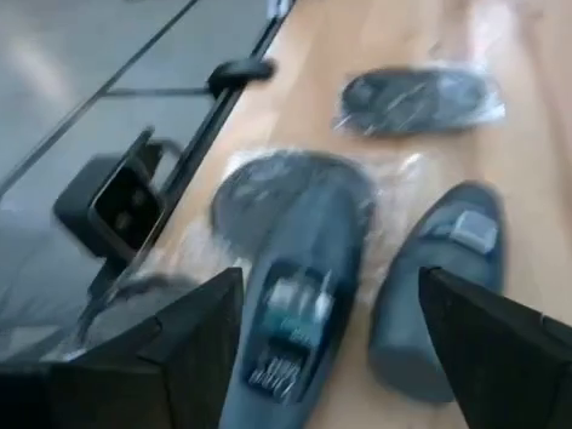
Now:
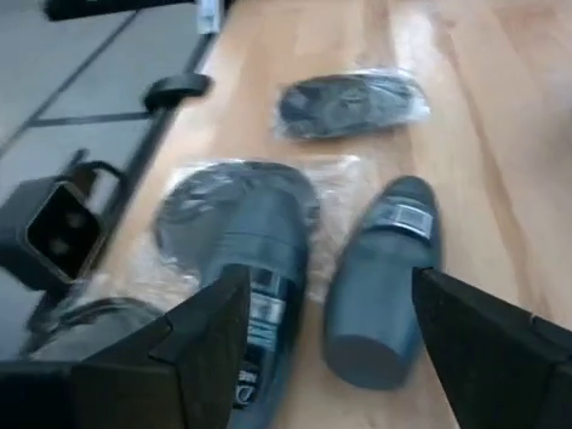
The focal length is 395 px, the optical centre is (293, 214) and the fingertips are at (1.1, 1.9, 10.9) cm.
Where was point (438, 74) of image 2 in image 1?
[517, 72]
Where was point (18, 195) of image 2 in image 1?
[90, 169]
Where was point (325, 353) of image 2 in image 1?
[369, 358]
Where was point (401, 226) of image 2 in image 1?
[461, 233]
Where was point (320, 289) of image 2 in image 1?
[371, 291]
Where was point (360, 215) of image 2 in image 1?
[417, 217]
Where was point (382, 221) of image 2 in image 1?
[440, 226]
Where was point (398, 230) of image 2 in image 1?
[456, 238]
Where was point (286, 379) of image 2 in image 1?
[326, 381]
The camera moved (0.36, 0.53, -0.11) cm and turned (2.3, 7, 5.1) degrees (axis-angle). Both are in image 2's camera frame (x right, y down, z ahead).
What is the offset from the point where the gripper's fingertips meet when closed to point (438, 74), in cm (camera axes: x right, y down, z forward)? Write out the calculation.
Match in image 1: (517, 72)
Lens distortion: small
Without the rotation = (517, 72) rotated by (-2.3, -7, -5.1) degrees = (443, 81)
Shift in y = 81 - 74 = 7 px, too small to triangulate
Depth: about 30.5 cm
Right of the camera = (x - centre x) * depth / focal length = (438 - 293) * 30.5 / 395 = 11.2 cm
Down from the camera = (y - centre y) * depth / focal length = (74 - 214) * 30.5 / 395 = -10.8 cm
From the fingertips = (right, down, depth) - fingertips = (11.2, -10.8, 30.5) - (1.1, 1.9, 10.9) = (10.1, -12.7, 19.6) cm
Between the fingers? no
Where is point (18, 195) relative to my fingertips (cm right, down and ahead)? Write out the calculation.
Match in image 1: (90, 169)
Lens distortion: small
Without the rotation = (90, 169) rotated by (-2.3, -7, -5.1) degrees = (23, 204)
Shift in y = 204 - 195 = 9 px, too small to triangulate
Depth: about 19.5 cm
Right of the camera: about -13.8 cm
Down from the camera: about -1.0 cm
From the fingertips = (right, down, depth) - fingertips = (-13.8, -1.0, 19.5) - (1.1, 1.9, 10.9) = (-14.9, -2.9, 8.6) cm
Between the fingers? no
